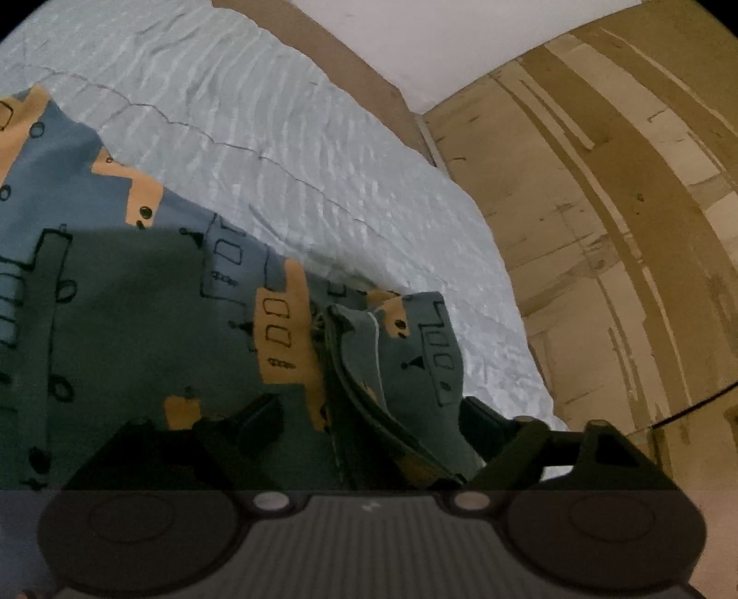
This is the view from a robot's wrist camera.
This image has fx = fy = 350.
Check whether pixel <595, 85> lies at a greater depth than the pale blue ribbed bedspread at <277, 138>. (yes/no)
yes
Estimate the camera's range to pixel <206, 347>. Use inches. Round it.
5 inches
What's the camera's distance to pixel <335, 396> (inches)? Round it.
7 inches
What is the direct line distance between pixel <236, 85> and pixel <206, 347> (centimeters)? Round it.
25 centimeters
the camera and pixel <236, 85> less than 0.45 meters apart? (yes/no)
yes
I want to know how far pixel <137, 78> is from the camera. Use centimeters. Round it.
15 centimeters
